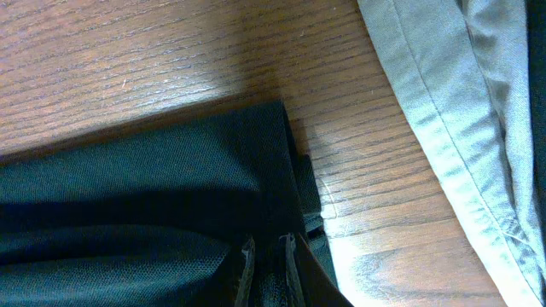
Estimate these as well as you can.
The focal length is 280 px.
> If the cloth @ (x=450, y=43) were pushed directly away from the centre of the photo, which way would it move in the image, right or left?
right
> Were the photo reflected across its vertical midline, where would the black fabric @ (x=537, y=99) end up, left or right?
left
